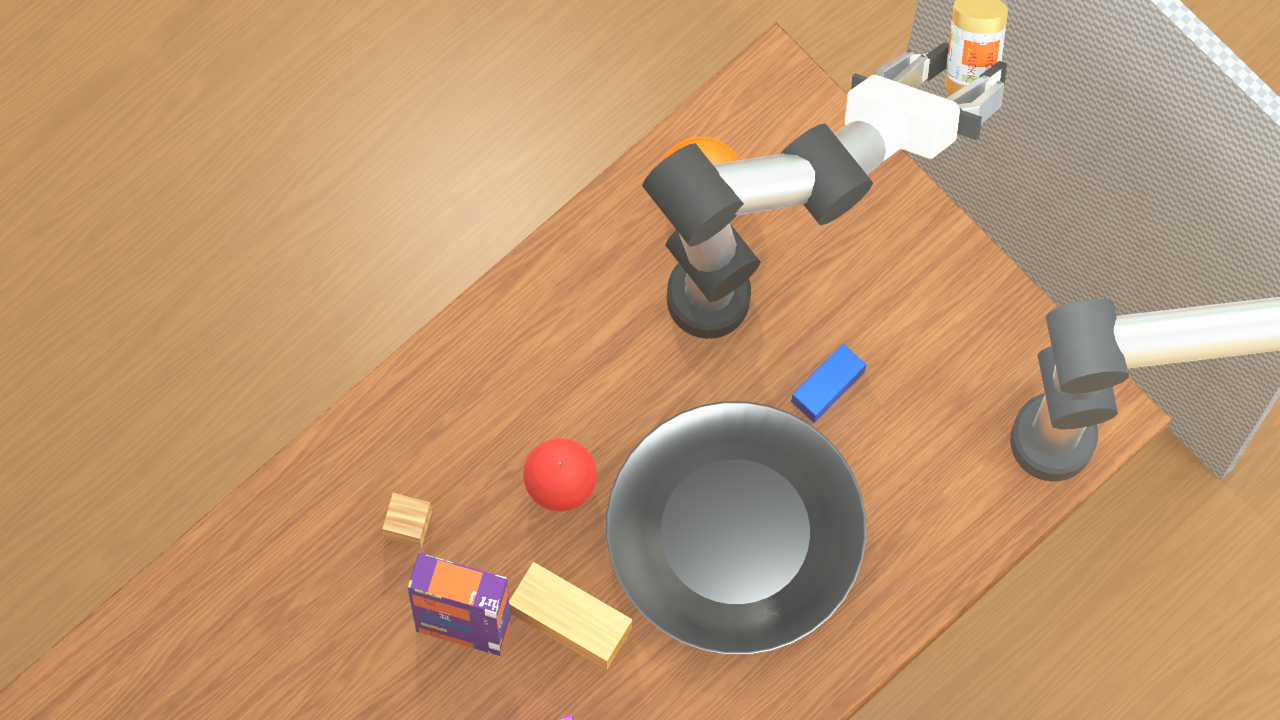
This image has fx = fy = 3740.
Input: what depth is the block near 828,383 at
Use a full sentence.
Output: The distance from the camera to the block near 828,383 comes out to 3.48 m.
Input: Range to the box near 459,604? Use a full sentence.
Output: The range from the camera to the box near 459,604 is 3.27 m.
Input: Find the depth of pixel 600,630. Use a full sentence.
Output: The distance from the camera to pixel 600,630 is 3.40 m.
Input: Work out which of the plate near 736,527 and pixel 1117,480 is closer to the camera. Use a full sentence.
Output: The nearer to the camera, of the plate near 736,527 and pixel 1117,480, is the plate near 736,527.
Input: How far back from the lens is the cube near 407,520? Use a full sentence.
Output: The depth of the cube near 407,520 is 3.43 m.
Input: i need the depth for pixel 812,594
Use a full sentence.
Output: Pixel 812,594 appears at a camera distance of 3.44 m.
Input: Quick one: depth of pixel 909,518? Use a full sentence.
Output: The z-distance from the camera to pixel 909,518 is 3.47 m.
